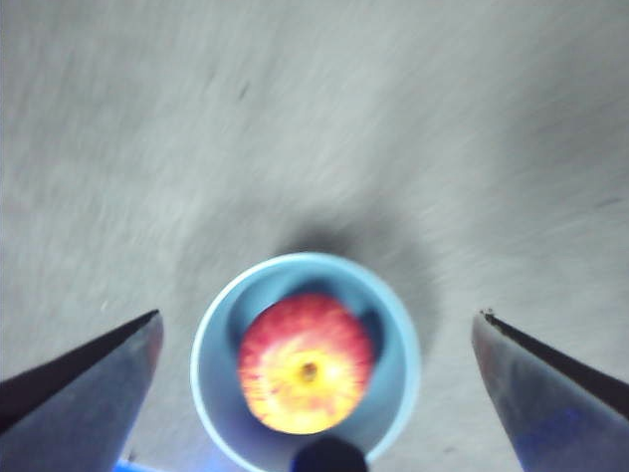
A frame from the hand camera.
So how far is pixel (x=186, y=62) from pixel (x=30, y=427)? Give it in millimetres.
277mm.
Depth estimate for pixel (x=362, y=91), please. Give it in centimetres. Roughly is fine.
30cm.
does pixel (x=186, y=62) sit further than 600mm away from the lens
No.
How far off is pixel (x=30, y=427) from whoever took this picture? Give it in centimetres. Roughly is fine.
8cm.
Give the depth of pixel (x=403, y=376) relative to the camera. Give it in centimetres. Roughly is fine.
25cm.
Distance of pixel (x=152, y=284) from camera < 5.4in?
No.
